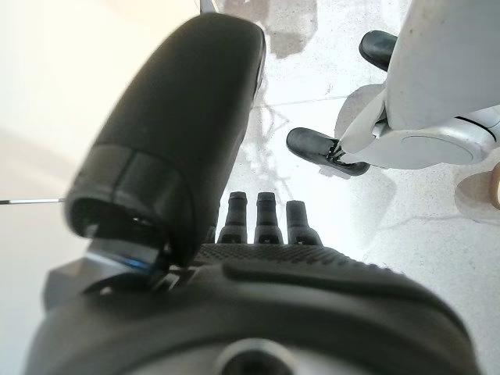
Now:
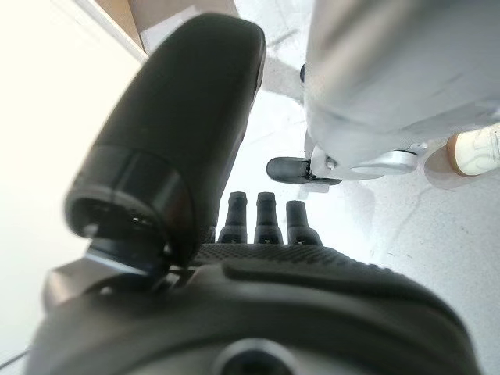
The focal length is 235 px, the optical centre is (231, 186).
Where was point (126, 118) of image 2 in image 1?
on the gripper
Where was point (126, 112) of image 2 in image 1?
on the gripper
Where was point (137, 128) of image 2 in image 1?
on the gripper
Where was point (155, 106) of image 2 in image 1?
on the gripper
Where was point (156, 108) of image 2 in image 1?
on the gripper
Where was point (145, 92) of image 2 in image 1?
on the gripper
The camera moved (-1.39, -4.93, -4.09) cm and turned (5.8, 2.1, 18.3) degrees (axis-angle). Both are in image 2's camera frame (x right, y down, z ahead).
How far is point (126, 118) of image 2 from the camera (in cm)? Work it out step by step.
In image 1: it moves with the camera, so can't triangulate
Depth by eye ≈ 5.8 cm
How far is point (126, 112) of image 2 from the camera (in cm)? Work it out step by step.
In image 1: it moves with the camera, so can't triangulate
Depth by eye ≈ 5.8 cm
